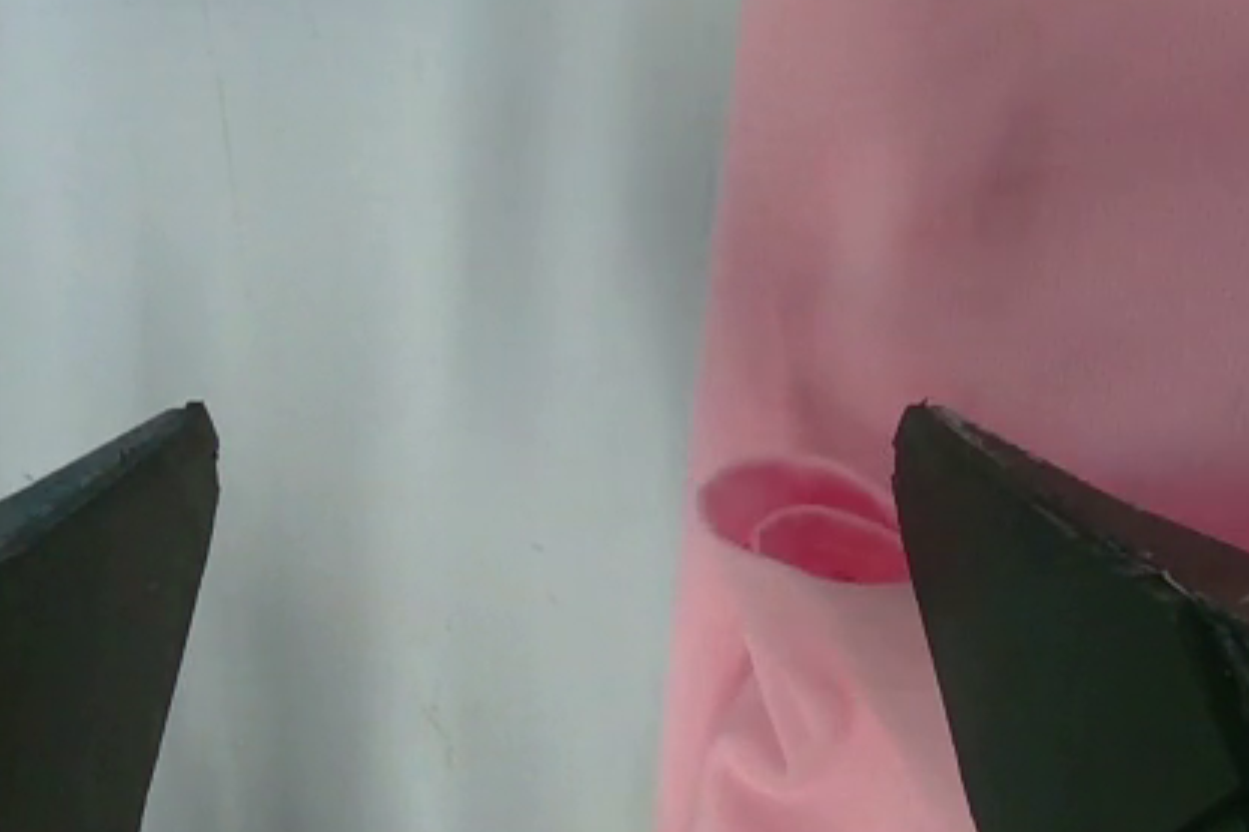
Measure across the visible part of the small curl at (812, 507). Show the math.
Physical span: about 1.8 cm
Edge pixels: (791, 565), (827, 469)
Span in the image = sqrt((827 - 791)^2 + (565 - 469)^2) = 103 px
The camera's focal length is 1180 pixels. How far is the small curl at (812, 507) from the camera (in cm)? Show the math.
Depth = focal length * physical span / span in the image = 1180 * 1.8 / 103 = 20.6 cm
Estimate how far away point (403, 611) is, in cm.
26.9
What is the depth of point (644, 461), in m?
0.227
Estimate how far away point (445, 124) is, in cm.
24.9
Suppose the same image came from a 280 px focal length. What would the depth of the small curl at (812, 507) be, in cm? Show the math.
Depth = focal length * physical span / span in the image = 280 * 1.8 / 103 = 4.9 cm
